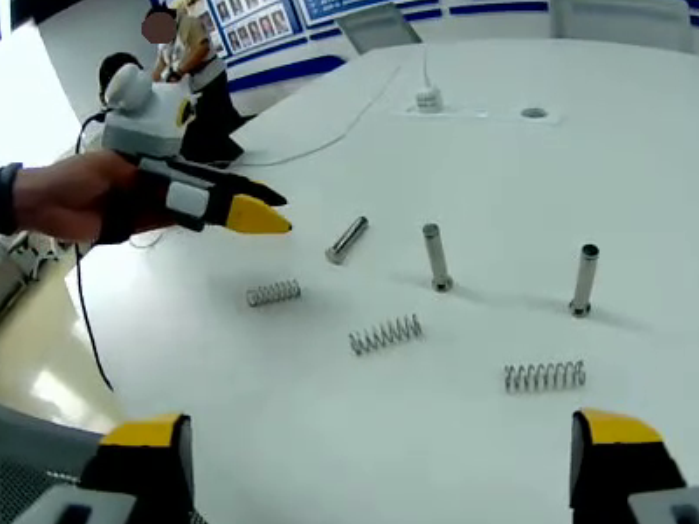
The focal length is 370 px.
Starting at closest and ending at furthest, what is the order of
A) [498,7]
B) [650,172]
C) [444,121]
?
[650,172]
[444,121]
[498,7]

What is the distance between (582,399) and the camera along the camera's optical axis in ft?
0.59

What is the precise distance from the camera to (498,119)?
470 mm

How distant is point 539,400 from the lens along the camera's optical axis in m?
0.19

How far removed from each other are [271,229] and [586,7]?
3.335 feet

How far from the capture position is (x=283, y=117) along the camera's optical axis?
0.79 m

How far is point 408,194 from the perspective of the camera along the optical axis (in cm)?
39.6

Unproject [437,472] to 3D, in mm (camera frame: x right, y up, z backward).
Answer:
(48, -122, -183)

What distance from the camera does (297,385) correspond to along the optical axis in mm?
262

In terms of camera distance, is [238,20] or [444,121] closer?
[444,121]

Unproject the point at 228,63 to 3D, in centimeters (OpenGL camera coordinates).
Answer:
(-133.9, 208.0, -336.7)

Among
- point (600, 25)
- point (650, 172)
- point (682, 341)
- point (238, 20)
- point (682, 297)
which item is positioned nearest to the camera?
point (682, 341)

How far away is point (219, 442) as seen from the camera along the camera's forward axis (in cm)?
24.3

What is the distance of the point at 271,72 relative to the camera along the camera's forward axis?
3.12 meters

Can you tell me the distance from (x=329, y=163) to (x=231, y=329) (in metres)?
0.29

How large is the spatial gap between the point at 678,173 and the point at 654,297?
0.20 meters

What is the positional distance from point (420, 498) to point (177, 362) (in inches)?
9.95

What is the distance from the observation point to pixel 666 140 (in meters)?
0.32

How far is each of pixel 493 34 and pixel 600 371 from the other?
2.27m

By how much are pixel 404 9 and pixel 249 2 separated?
61.91 inches

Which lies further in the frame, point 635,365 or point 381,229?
point 381,229

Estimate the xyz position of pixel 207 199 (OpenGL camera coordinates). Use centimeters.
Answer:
(-10.4, 4.4, -25.2)

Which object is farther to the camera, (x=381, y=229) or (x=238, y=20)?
(x=238, y=20)
